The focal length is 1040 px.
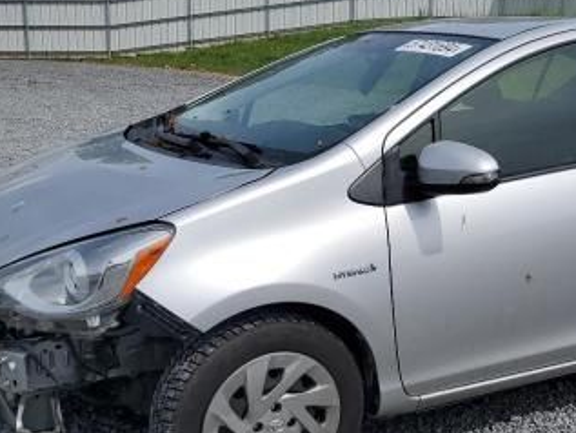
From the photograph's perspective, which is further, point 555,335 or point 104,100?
point 104,100

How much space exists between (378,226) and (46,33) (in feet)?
84.2

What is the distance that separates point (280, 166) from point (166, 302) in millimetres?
692

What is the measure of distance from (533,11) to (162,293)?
2731 centimetres

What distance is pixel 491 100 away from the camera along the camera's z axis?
3898mm

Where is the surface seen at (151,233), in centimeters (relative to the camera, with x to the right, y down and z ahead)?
(-43, 6, 336)

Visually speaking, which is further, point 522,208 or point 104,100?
point 104,100

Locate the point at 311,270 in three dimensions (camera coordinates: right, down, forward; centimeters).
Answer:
(8, 18, 341)

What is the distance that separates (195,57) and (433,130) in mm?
22958

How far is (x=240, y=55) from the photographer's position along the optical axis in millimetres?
25543

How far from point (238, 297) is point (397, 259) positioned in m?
0.60

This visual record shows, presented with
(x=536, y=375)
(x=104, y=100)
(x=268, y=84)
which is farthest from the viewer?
(x=104, y=100)

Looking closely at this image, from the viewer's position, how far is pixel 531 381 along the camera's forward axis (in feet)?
13.1

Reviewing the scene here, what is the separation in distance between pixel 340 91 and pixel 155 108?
38.9ft

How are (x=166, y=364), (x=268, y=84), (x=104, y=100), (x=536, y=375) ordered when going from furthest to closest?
(x=104, y=100), (x=268, y=84), (x=536, y=375), (x=166, y=364)

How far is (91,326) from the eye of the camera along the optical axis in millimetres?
3290

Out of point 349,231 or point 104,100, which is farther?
point 104,100

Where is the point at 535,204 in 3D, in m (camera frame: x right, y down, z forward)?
(0.92, -0.05, 3.82)

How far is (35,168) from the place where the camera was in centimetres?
436

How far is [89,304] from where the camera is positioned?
10.8ft

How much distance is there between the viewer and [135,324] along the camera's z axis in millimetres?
3287

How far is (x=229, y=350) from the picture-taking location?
3301 millimetres

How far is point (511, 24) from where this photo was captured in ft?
14.3
